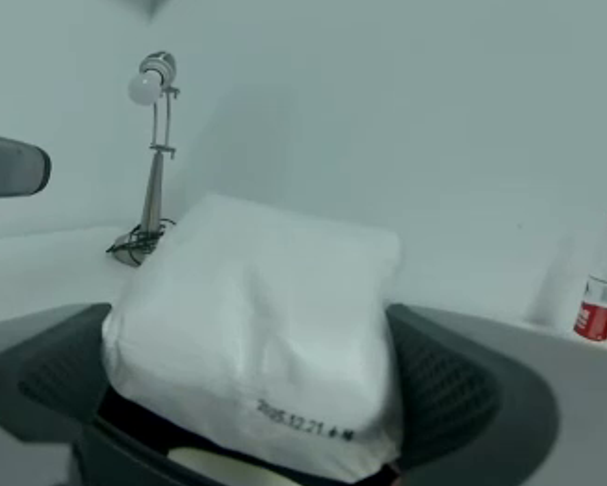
Q: So how far away from us is the white tissue pack seen at (258,319) in this picture? Answer in inches. Leave out the unit.
A: 3.1
Q: The point at (420,269) or the point at (205,336), farther from camera?
A: point at (420,269)
Q: Camera distance of the point at (271,344)? Answer in inches. Leave out the unit.
A: 2.9
Q: For the point at (477,106) and the point at (219,225), whose distance to the camera is larger?
A: point at (477,106)
